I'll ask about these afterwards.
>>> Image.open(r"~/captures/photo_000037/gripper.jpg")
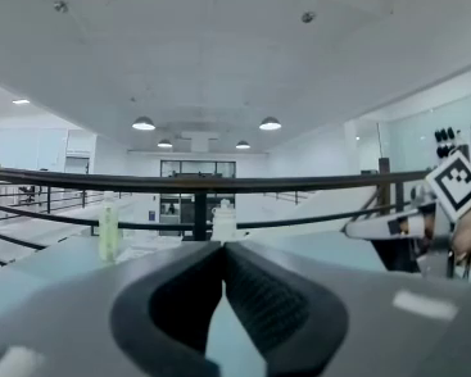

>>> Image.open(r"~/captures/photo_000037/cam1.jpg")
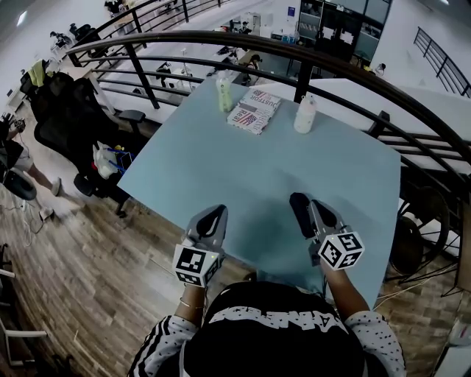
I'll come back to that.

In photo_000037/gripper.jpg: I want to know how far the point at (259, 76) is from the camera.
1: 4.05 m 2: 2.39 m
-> 1
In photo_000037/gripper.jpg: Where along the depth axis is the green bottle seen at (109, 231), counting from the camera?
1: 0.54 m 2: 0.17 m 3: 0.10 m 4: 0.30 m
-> 1
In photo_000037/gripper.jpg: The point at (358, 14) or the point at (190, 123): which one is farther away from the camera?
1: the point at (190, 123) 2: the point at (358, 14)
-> 1
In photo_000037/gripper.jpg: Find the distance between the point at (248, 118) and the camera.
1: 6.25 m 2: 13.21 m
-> 1
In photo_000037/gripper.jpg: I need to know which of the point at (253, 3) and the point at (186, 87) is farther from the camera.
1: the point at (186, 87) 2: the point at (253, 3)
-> 1
